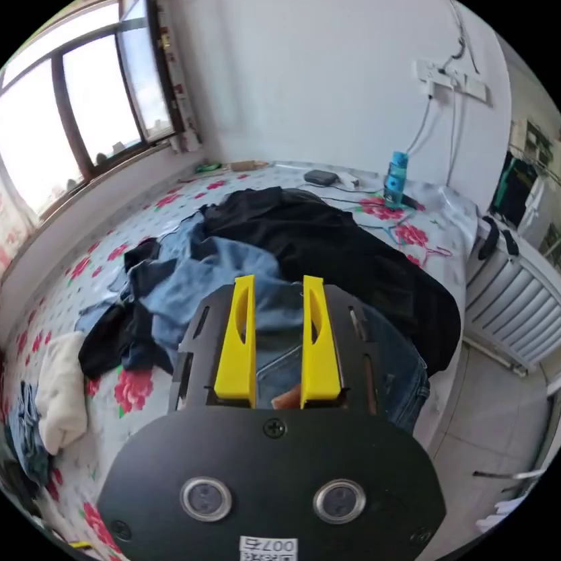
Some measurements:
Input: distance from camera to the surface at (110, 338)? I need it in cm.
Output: 32.6 cm.
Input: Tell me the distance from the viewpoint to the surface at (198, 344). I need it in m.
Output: Looks like 0.073 m.
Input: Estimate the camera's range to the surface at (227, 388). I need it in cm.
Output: 6.0 cm.
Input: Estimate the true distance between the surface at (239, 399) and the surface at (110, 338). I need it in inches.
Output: My estimate is 19.1 in.
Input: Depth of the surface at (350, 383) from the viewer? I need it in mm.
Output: 62 mm or so.
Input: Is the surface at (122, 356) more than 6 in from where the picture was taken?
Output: yep
